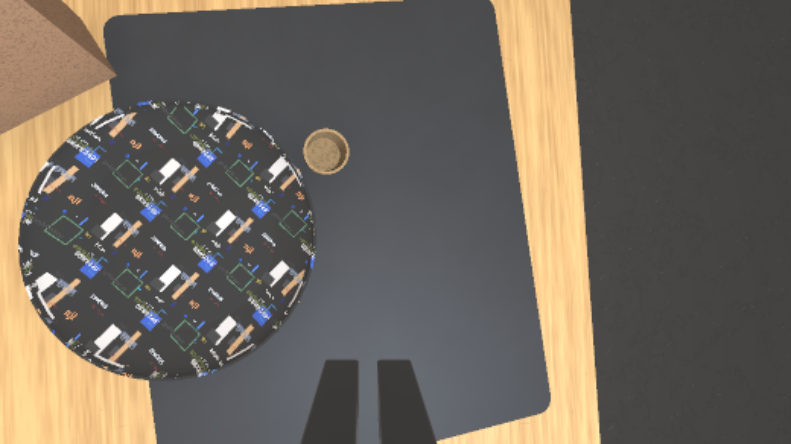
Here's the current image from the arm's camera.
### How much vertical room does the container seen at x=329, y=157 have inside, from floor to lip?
~0.026 metres

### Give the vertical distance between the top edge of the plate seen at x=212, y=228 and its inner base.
~0.022 metres

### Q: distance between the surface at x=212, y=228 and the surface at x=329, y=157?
~0.124 metres

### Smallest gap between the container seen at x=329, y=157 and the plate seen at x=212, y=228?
~0.009 metres

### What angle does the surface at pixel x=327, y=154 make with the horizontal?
~0 deg

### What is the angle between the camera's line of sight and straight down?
~16 deg

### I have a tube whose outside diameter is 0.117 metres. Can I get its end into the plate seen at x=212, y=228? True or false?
true

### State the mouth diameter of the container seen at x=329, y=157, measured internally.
~0.036 metres

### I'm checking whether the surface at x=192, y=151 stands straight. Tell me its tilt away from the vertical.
~88 deg

